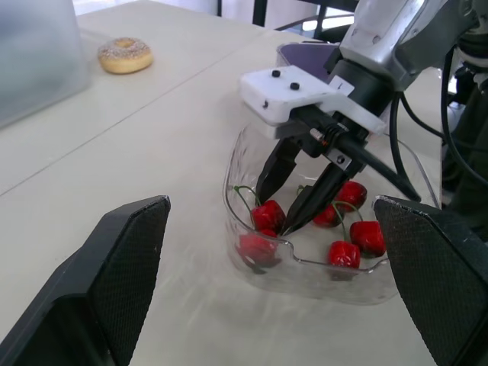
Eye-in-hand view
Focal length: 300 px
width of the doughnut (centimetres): 8
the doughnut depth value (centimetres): 47
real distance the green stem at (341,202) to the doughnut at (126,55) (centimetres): 40
